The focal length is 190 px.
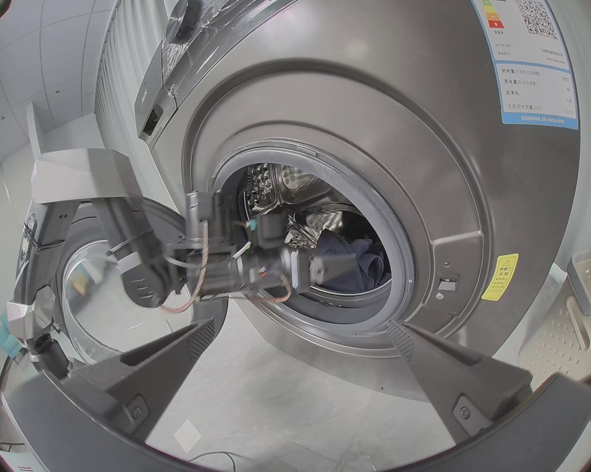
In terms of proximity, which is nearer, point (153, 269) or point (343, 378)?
point (153, 269)

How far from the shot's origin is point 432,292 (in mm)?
160

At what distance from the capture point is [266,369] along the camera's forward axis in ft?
1.857

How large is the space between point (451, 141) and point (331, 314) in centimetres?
32.0

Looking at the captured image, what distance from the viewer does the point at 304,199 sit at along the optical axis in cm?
57.1

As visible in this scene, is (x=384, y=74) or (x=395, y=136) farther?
(x=395, y=136)

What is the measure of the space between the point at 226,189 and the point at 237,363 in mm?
667

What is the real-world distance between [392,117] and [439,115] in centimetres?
3.0

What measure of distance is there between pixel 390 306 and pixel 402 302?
0.020 m

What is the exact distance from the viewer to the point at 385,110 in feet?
0.328

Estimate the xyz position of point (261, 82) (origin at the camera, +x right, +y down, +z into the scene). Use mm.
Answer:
(-30, -134, 131)

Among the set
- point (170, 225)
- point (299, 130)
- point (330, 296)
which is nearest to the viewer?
point (299, 130)

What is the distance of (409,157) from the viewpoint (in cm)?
11.1

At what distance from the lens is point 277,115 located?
0.147 meters

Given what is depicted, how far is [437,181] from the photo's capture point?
107 mm

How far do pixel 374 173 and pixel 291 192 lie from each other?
469 millimetres

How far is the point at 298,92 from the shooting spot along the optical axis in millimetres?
124

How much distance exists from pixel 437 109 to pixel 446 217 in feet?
0.255

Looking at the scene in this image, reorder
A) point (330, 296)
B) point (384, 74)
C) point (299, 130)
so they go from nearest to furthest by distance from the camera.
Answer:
1. point (384, 74)
2. point (299, 130)
3. point (330, 296)

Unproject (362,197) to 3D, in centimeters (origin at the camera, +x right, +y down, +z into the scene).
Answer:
(5.5, -3.1, 14.5)

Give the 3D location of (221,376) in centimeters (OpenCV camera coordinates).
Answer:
(-27.4, 52.7, 57.2)

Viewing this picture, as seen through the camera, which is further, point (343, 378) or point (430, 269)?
point (343, 378)

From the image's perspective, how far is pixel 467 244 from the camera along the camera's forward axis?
0.115 metres
